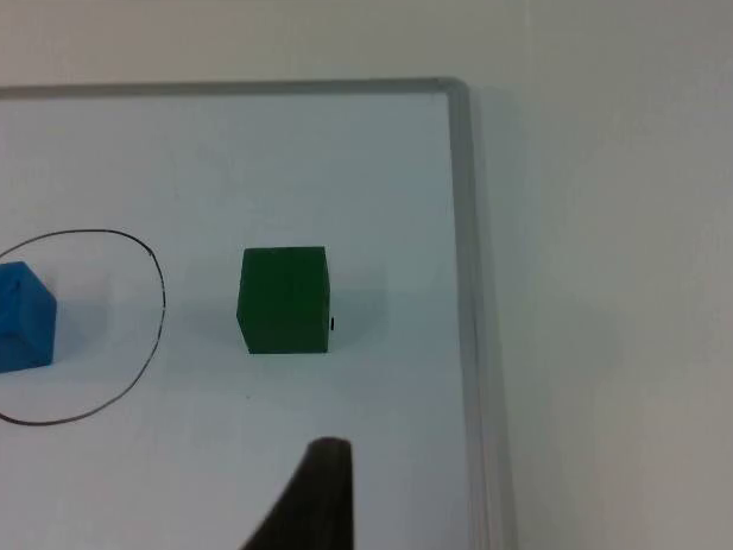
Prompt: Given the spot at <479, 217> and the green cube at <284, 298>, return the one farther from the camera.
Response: spot at <479, 217>

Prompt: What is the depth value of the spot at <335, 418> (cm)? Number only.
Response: 42.4

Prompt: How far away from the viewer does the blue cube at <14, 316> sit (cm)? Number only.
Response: 41.8

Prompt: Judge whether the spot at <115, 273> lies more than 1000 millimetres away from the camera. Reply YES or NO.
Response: NO

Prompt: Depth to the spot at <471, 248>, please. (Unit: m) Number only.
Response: 0.486

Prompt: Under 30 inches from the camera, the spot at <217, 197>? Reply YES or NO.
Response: YES

